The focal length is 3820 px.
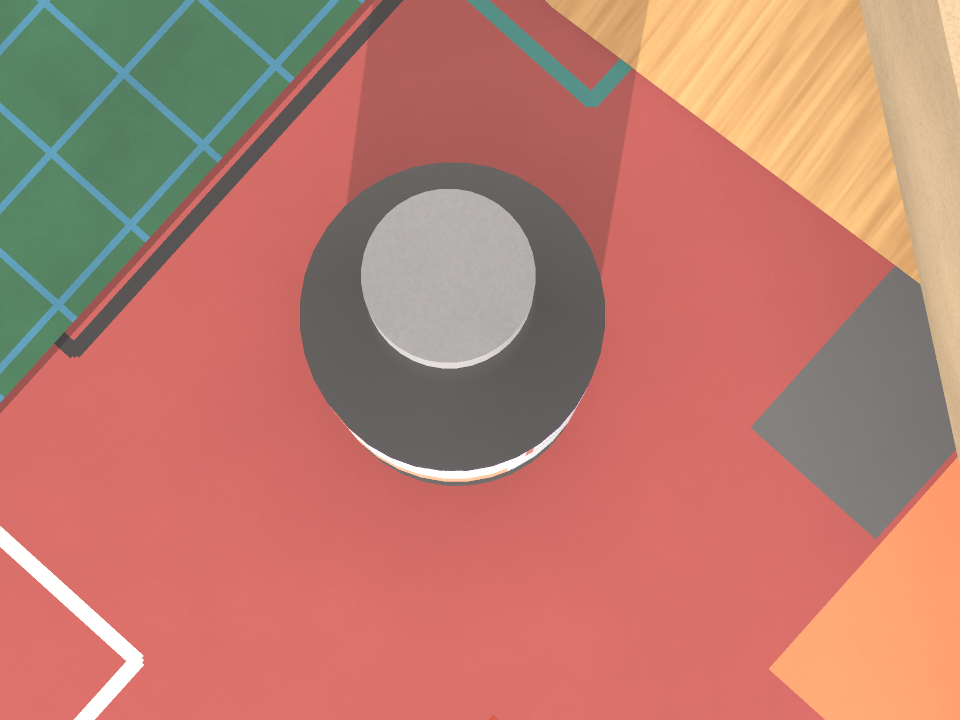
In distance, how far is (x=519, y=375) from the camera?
71.5cm

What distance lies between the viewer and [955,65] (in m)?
0.768

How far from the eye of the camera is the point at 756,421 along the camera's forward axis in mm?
884

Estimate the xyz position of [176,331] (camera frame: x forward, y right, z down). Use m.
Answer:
(0.886, -0.070, -0.007)

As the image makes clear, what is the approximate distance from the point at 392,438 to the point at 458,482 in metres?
0.119

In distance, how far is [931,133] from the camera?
2.678ft

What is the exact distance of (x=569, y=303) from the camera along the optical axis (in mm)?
727

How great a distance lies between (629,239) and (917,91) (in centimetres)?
9.2

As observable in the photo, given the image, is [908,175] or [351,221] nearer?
[351,221]

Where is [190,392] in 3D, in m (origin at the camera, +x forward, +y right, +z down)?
(0.885, -0.067, 0.008)

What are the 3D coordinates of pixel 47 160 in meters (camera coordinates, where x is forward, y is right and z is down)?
(1.757, -0.199, -0.092)

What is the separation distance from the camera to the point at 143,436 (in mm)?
884

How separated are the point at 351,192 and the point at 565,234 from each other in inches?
6.17

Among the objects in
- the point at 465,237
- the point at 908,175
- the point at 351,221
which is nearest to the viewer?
the point at 465,237

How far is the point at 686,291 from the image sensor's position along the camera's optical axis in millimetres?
886

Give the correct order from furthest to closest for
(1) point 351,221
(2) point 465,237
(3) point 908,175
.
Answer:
(3) point 908,175 > (1) point 351,221 > (2) point 465,237

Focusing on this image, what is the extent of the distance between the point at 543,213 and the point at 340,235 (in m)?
0.039

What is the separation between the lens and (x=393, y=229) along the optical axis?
2.149 feet

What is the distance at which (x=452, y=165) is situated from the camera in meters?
0.747

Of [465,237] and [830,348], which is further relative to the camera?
[830,348]

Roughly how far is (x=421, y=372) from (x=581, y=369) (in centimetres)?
5.5

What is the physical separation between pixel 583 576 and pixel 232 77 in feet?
2.973
